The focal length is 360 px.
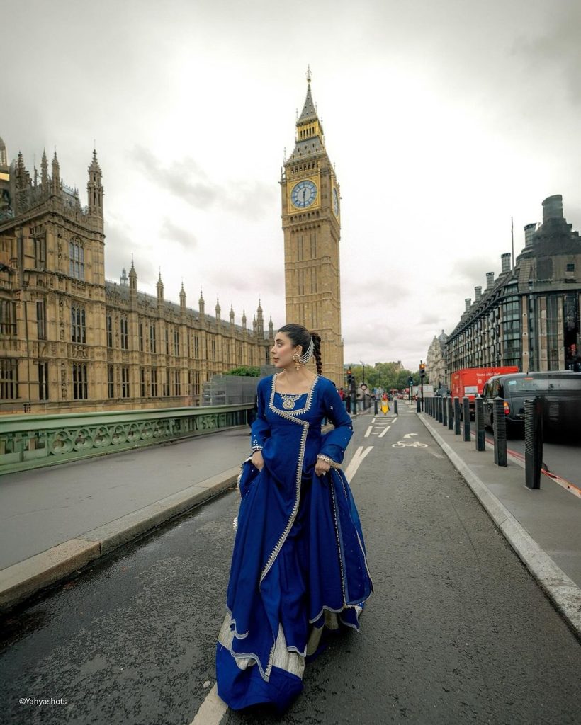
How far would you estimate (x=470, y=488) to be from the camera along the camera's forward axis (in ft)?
19.2

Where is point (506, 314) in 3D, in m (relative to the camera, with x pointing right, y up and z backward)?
(33.50, 7.40, -56.41)

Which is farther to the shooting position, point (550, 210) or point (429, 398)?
point (550, 210)

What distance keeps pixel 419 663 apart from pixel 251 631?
3.23ft

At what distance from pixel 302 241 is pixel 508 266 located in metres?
39.5

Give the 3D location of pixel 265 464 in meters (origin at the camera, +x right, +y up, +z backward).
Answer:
(-0.16, -0.65, -2.34)

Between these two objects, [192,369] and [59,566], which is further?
[192,369]

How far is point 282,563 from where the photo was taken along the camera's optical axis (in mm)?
2162

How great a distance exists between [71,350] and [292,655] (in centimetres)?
3310

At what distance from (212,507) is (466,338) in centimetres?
8398

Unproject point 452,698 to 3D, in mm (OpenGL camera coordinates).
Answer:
(813, -1688, -1830)

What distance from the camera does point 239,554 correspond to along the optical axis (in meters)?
2.19

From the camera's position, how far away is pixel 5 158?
31500 mm

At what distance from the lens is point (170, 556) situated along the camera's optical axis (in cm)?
360

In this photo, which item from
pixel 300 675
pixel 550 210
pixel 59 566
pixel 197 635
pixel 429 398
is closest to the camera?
pixel 300 675

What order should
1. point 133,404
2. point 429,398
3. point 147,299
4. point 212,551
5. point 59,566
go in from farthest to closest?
point 147,299 > point 133,404 > point 429,398 > point 212,551 > point 59,566

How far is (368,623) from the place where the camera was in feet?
8.13

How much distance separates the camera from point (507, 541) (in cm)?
377

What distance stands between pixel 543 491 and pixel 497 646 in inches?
142

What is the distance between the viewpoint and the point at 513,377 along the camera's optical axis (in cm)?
1043

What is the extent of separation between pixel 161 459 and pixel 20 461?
8.16ft

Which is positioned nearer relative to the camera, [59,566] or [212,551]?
[59,566]

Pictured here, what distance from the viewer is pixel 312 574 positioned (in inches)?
87.1
